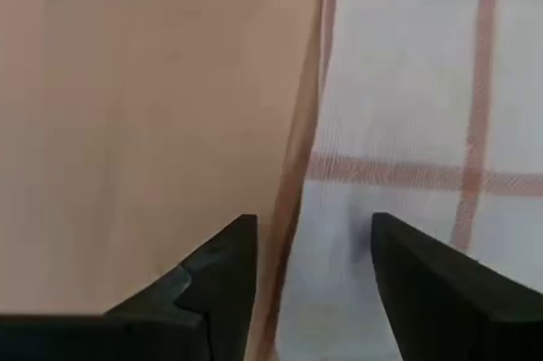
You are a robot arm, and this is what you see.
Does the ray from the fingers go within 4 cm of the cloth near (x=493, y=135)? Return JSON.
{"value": false}

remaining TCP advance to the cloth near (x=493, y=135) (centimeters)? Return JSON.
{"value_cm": 2}

